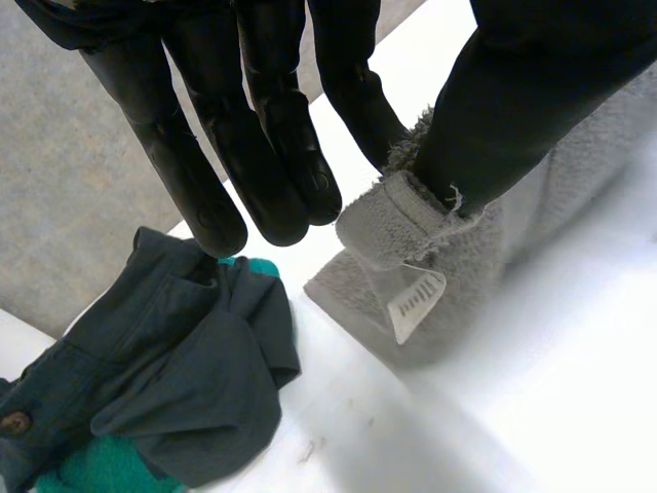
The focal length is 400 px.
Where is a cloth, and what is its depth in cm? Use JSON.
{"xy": [179, 359], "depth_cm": 32.6}
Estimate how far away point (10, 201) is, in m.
0.620
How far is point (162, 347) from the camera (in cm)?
33.5
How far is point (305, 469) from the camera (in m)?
0.292
